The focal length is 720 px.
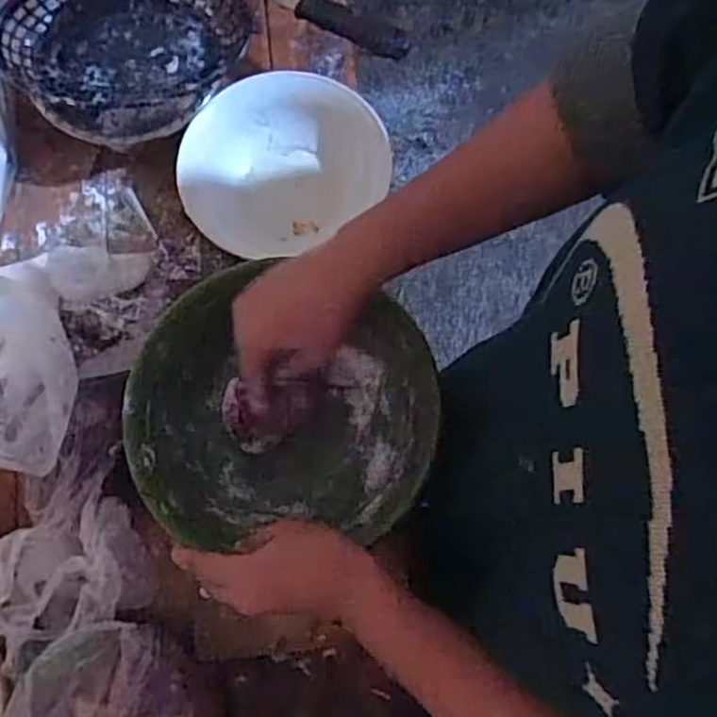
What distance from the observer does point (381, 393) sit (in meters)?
0.623

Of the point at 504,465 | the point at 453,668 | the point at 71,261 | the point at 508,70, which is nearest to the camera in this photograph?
the point at 453,668

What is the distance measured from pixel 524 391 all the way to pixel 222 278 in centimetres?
25.7

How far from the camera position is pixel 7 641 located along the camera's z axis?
1.808 ft

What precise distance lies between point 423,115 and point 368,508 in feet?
4.168

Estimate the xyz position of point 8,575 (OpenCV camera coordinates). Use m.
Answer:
(-0.259, 0.161, 0.536)

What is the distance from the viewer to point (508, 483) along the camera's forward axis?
0.546 m

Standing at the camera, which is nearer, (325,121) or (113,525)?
(113,525)

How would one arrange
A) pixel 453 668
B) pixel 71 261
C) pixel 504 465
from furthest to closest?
1. pixel 71 261
2. pixel 504 465
3. pixel 453 668

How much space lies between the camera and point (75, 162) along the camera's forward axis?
71.5cm

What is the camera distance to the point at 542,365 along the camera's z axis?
57.0 cm

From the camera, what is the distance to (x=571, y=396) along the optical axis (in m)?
0.319

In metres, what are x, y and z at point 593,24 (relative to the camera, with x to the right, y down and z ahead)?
(0.574, -0.815, 1.764)

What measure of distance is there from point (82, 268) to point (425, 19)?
1.381m

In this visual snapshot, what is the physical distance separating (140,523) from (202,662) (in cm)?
12.6

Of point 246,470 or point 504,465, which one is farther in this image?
point 246,470

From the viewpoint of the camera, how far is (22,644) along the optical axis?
0.553 meters

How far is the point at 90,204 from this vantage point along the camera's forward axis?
27.84 inches

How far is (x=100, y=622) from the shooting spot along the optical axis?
54.4 cm

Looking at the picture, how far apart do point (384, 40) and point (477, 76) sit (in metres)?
1.134

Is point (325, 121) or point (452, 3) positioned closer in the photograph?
point (325, 121)

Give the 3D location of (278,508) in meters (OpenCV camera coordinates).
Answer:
(-0.068, 0.129, 0.619)

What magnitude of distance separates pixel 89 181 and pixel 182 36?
16.8cm
